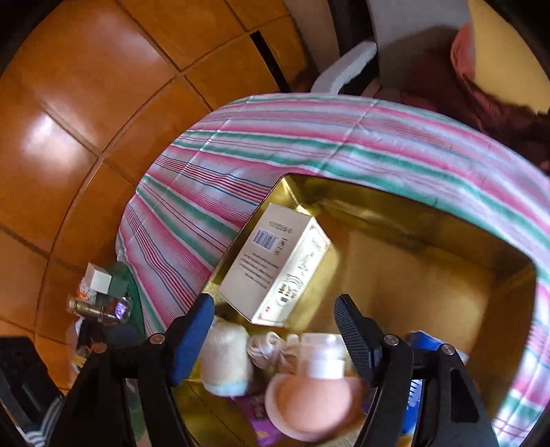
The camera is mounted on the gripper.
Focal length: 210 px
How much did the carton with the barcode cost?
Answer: Can't tell from the photo
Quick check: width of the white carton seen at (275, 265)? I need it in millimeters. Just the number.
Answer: 70
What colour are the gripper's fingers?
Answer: Black
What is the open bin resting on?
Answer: A striped cloth
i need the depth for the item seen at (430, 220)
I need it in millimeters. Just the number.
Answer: 142
